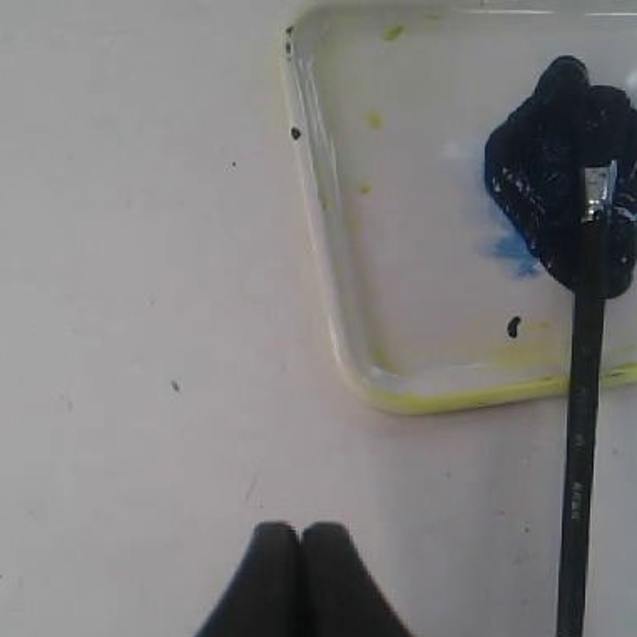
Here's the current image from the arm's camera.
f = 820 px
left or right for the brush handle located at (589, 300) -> Right
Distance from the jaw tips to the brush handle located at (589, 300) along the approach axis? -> 245 millimeters
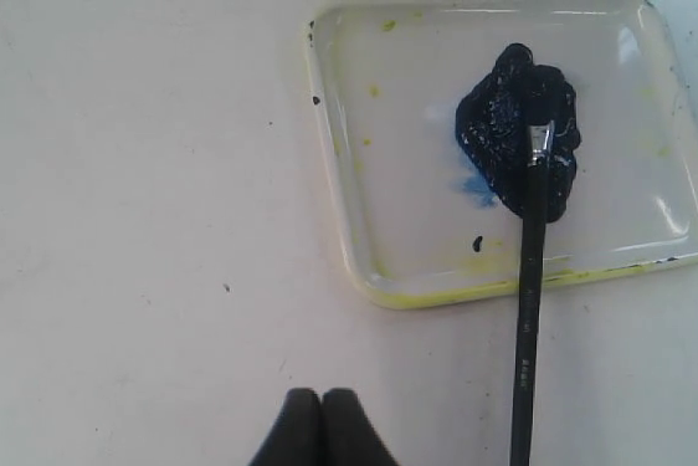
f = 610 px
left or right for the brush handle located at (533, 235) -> Right
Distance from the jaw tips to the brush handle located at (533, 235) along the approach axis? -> 240 millimeters
